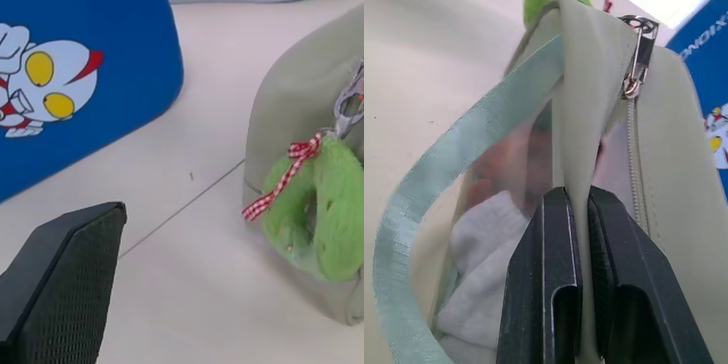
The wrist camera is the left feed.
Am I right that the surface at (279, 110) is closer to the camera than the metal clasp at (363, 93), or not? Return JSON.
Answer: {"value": false}
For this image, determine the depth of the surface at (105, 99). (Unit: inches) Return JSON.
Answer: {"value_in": 15.4}
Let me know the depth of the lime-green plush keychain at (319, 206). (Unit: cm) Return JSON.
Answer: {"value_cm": 16.9}
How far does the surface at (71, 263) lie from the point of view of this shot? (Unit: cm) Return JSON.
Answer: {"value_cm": 7.6}
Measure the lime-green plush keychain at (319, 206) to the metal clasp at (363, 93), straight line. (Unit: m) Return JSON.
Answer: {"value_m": 0.046}
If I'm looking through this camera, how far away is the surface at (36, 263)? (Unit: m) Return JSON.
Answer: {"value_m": 0.073}
